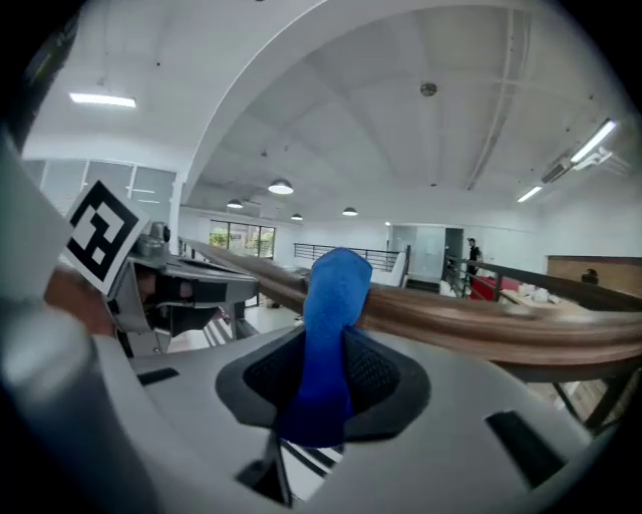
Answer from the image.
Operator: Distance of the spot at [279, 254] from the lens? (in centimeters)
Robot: Depth: 847.5 centimeters.
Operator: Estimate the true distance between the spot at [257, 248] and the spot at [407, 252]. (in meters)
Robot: About 7.129 meters apart.
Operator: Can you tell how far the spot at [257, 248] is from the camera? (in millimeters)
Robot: Somewhere near 7656 millimeters.
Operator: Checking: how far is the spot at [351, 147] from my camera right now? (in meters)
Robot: Approximately 3.427 meters.
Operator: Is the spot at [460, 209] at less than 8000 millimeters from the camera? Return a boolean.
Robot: true
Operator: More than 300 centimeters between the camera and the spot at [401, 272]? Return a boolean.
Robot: true
